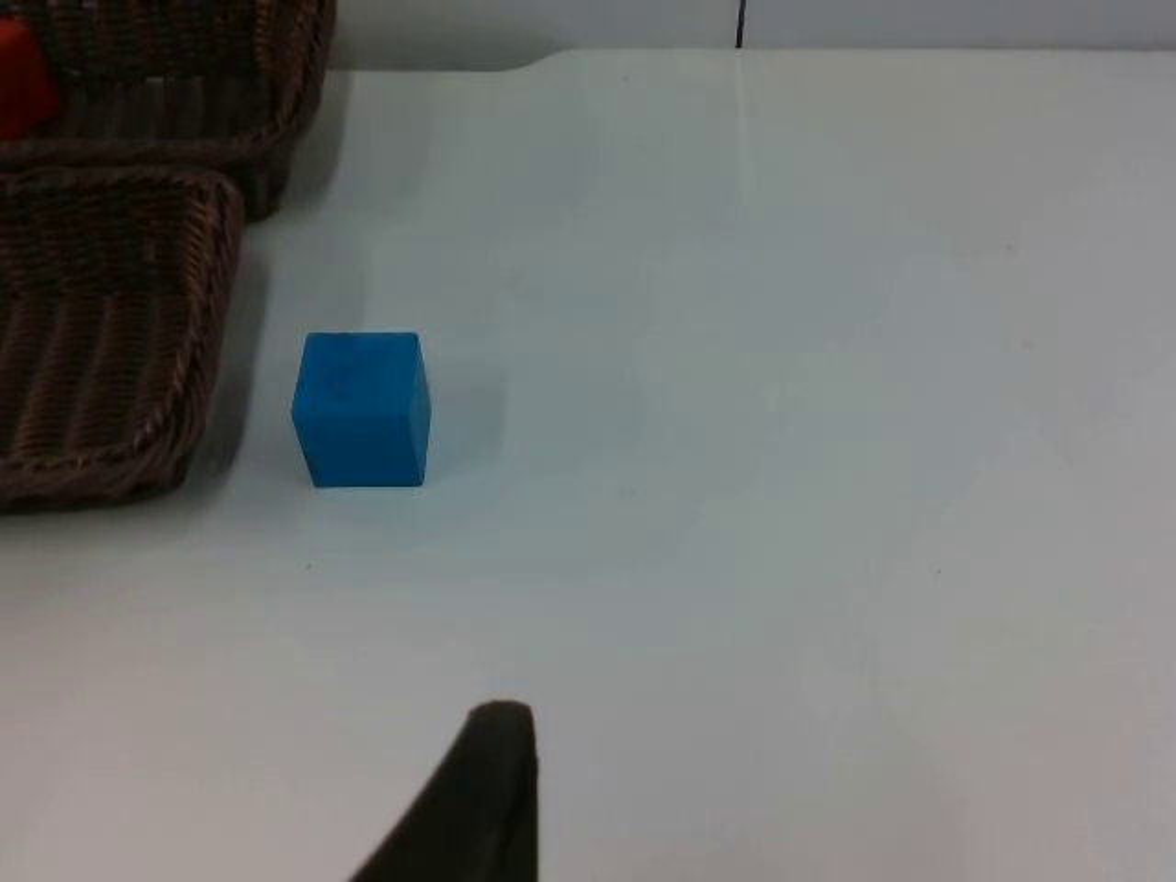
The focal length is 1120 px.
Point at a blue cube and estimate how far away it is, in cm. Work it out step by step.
Pixel: (361, 395)
Opposite edges: (361, 333), (361, 486)
Size in the image = 486 − 333 = 153 px
Actual size ≈ 6.7 cm
Depth = focal length × actual size / size in the image = 1120 × 6.7 / 153 = 49.0 cm
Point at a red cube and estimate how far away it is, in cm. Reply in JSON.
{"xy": [30, 100], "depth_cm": 63.9}
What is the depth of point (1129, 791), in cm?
40.6
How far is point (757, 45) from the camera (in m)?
0.730
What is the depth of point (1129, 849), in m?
0.393
